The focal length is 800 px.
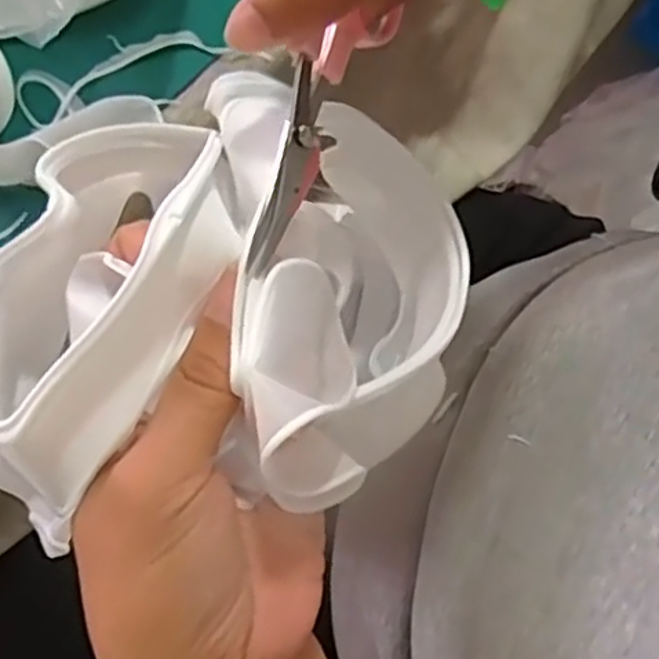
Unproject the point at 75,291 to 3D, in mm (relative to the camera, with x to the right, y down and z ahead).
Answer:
(-73, -11, 231)

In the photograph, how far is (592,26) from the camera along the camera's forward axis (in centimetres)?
51.2

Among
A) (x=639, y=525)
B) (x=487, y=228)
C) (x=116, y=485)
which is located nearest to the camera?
(x=116, y=485)

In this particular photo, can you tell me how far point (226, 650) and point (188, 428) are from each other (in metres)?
0.058

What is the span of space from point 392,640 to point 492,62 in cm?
32.4

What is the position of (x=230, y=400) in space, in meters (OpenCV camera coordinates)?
(-0.025, 0.018, 0.202)

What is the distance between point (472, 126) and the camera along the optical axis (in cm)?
48.9

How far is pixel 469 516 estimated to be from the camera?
0.329 m

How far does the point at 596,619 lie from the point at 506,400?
0.131 metres

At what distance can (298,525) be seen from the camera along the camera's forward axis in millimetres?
228

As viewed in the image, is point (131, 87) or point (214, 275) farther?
point (131, 87)

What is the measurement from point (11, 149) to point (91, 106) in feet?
0.137

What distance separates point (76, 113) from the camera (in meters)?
0.357

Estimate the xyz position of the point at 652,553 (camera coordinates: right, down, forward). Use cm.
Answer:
(8.6, 6.0, 21.5)

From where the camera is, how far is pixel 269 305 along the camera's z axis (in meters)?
0.202

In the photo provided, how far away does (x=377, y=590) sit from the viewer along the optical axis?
362 mm

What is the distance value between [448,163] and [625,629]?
0.320 metres

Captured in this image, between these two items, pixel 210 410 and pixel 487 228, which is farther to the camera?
pixel 487 228

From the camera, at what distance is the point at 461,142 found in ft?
1.588

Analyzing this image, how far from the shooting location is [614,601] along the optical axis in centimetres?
21.5

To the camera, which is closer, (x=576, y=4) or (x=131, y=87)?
(x=131, y=87)

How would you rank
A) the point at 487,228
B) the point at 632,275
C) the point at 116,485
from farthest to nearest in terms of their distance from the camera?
the point at 487,228 > the point at 632,275 > the point at 116,485

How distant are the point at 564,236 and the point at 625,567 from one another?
301mm
